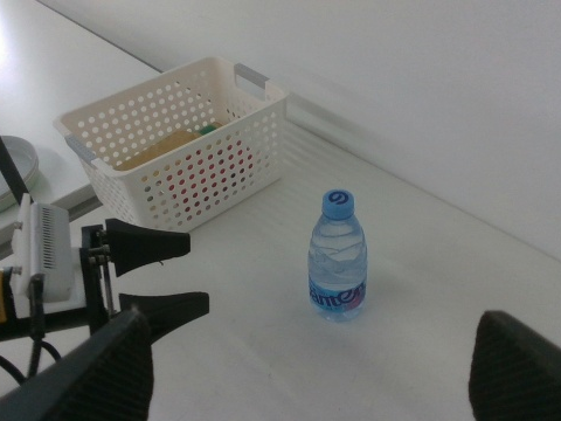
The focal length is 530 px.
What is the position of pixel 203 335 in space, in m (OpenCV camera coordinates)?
(-0.087, 0.142, 0.605)

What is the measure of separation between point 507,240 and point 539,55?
9.75 inches

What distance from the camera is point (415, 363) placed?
0.57m

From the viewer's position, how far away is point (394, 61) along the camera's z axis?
696mm

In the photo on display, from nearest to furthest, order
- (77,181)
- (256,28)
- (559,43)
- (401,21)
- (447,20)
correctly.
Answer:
1. (559,43)
2. (447,20)
3. (401,21)
4. (77,181)
5. (256,28)

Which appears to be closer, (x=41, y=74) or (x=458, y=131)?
(x=458, y=131)

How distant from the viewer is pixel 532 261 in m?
0.67

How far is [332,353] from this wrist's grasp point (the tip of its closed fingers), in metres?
0.48

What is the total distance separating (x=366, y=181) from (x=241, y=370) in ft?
1.18

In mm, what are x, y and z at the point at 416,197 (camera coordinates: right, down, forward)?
(198, -20, 767)

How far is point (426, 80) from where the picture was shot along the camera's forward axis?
2.214ft

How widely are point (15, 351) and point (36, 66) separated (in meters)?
0.71

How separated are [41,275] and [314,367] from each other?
12.64 inches

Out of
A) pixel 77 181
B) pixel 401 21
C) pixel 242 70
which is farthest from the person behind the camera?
pixel 77 181

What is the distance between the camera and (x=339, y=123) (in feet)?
2.76

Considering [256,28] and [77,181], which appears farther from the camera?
[256,28]

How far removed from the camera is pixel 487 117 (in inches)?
25.15

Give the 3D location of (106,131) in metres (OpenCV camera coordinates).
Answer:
(-0.239, -0.109, 0.732)

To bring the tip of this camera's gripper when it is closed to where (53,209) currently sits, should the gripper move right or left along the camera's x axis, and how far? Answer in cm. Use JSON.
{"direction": "left", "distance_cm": 16.5}

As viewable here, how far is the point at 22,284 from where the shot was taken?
34.7cm

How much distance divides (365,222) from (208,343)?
27.4 cm

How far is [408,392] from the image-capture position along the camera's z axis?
21.41 inches

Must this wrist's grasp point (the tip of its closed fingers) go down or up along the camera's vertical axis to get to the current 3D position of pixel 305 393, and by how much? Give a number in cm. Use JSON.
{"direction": "down", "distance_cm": 15.6}

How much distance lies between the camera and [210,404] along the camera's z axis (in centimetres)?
54.0

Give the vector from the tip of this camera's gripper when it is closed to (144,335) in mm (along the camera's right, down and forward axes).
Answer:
(-36, -5, -6)

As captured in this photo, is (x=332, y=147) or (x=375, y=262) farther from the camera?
(x=332, y=147)

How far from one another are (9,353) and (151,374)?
56.3 centimetres
